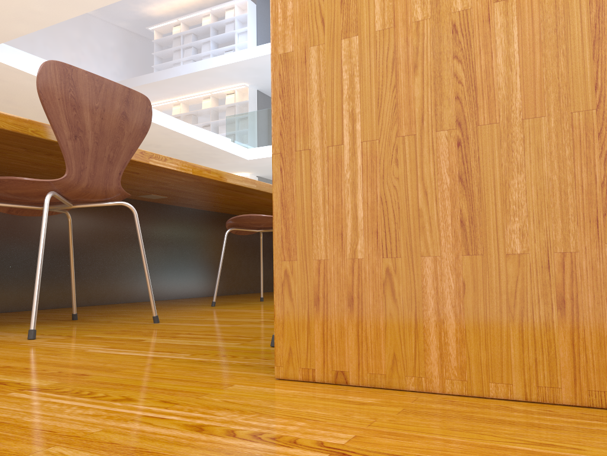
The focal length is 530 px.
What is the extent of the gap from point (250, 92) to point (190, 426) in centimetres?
1182

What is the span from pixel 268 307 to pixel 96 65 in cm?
1290

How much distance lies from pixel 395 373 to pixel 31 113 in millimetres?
8627

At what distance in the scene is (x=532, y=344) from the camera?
22.5 inches

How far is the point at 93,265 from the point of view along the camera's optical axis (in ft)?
8.53

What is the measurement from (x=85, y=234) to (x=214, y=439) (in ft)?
7.63

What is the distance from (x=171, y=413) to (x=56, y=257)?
2.11 meters

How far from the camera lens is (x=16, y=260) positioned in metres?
2.25

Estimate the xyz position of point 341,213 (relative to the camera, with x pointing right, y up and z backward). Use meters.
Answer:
(0.05, 0.02, -0.69)

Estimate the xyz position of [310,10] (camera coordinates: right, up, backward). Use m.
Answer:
(0.01, 0.30, -0.73)

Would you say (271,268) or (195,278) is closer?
(195,278)

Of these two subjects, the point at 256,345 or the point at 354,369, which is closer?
the point at 354,369

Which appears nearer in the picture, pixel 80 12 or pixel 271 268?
pixel 271 268

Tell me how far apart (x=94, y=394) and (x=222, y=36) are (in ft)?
41.4

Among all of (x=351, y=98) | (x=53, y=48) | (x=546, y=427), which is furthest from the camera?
(x=53, y=48)

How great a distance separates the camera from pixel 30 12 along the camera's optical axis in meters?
5.30

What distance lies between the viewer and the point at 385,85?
0.67m

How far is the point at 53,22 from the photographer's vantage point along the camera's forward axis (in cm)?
553

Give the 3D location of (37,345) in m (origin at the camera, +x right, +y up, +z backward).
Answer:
(-0.57, -0.25, -1.12)

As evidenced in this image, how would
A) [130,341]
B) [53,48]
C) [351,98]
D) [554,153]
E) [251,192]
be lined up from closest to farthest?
[554,153], [351,98], [130,341], [251,192], [53,48]

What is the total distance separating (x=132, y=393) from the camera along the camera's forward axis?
0.64 meters

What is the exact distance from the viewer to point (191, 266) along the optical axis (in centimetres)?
325

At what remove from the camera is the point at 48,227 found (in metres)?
2.39
